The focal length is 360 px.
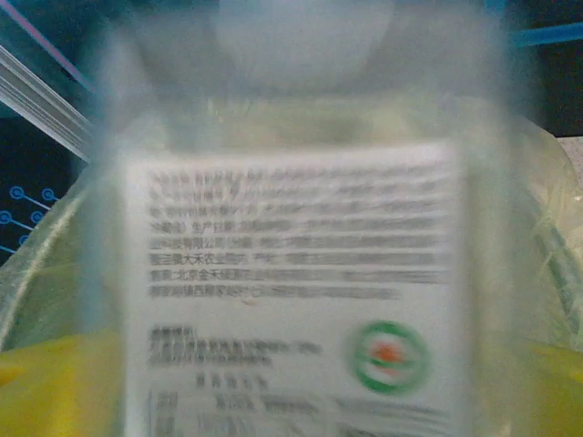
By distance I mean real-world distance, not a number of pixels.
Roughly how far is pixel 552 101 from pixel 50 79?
24.06 inches

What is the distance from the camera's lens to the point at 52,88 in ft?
1.570

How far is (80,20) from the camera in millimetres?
374

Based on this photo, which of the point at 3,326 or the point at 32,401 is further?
the point at 3,326

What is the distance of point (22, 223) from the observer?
0.482 meters

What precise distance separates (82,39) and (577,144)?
0.591 metres

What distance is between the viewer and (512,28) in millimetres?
319

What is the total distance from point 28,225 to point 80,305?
38.6cm

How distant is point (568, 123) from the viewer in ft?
1.336

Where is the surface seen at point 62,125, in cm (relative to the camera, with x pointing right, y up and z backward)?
(-33.4, 13.5, -51.1)

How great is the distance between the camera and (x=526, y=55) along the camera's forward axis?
0.340 meters

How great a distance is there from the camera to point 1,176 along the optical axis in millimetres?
456

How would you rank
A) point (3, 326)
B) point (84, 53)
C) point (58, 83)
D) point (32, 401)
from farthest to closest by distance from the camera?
point (58, 83) > point (84, 53) > point (3, 326) > point (32, 401)

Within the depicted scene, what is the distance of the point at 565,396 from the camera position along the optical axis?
0.206 ft

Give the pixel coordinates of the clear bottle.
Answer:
[291,274]

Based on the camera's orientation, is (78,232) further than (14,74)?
No

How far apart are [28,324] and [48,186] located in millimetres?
406

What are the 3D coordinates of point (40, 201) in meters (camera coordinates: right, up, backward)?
(-0.360, 0.023, -0.504)
